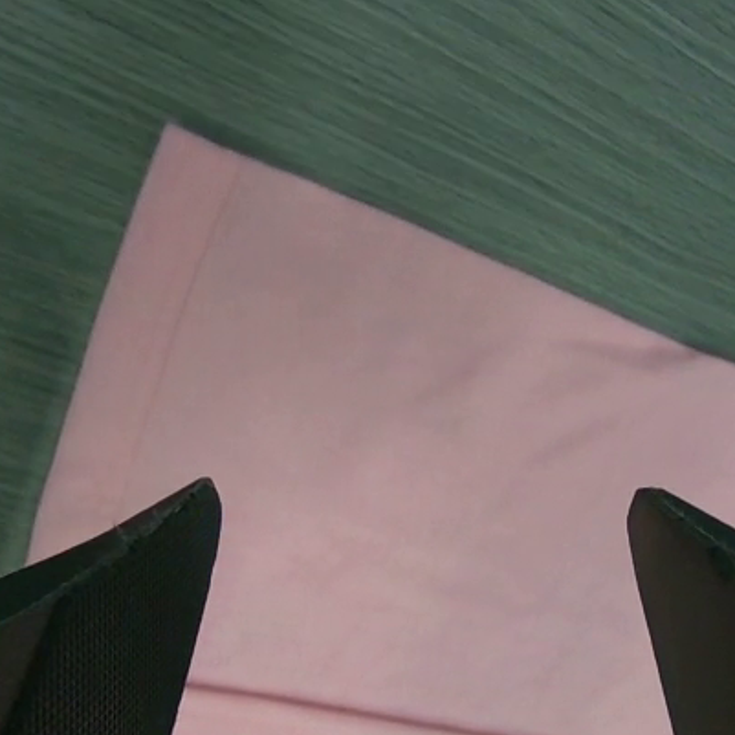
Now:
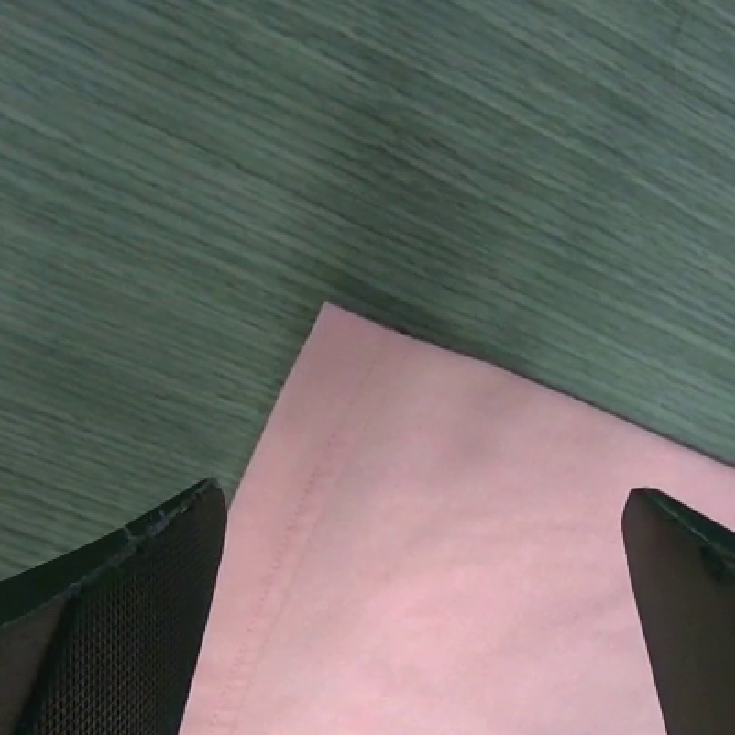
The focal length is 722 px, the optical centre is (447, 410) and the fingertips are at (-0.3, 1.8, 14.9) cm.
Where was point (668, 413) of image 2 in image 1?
[462, 226]
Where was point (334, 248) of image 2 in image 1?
[175, 85]
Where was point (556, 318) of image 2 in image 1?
[361, 145]
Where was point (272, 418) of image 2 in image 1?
[129, 231]
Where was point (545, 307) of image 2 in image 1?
[351, 135]
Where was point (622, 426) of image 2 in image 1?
[428, 237]
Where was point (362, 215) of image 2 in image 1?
[196, 58]
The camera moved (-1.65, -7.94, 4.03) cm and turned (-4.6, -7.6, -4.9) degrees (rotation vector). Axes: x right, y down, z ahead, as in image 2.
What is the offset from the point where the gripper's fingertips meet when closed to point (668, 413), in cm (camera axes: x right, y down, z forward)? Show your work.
Same point in image 1: (462, 226)
Lens distortion: small
Corrected for the turn = (462, 226) rotated by (4.6, 7.6, 4.9) degrees = (579, 166)
Disparity in y = 166 - 413 = -247 px
Pixels from centre = 166 - 410 = -244 px
Depth = (focal length × move down - pixels from centre × move ahead) / disparity = (722 × (-7.94) - (-244) × 4.03) / (-247) = (-5732.68 - (-983.32)) / (-247) = -4749.36 / (-247) = 19.2 cm
Right of the camera = (x - centre x) × depth / focal length = (668 - 447) × 19.2 / 722 = 5.9 cm
Down from the camera = (y - centre y) × depth / focal length = (413 - 410) × 19.2 / 722 = 0.1 cm
From the fingertips = (right, down, depth) - fingertips = (5.9, 0.1, 19.2) - (-0.3, 1.8, 14.9) = (6.2, -1.7, 4.3) cm
Is that point where the fingertips would close? no
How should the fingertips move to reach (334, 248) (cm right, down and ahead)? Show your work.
Same point in image 1: (175, 85)
Lens distortion: small
Corrected for the turn = (175, 85) rotated by (4.6, 7.6, 4.9) degrees = (302, 8)
Disparity in y = 8 - 248 = -240 px
Pixels from centre = 8 - 410 = -402 px
Depth = (focal length × move down - pixels from centre × move ahead) / disparity = (722 × (-7.94) - (-402) × 4.03) / (-240) = (-5732.68 - (-1620.06)) / (-240) = -4112.62 / (-240) = 17.1 cm
Right of the camera = (x - centre x) × depth / focal length = (334 - 447) × 17.1 / 722 = -2.7 cm
Down from the camera = (y - centre y) × depth / focal length = (248 - 410) × 17.1 / 722 = -3.8 cm
From the fingertips = (right, down, depth) - fingertips = (-2.7, -3.8, 17.1) - (-0.3, 1.8, 14.9) = (-2.4, -5.6, 2.2) cm
Is that point where the fingertips would close? no
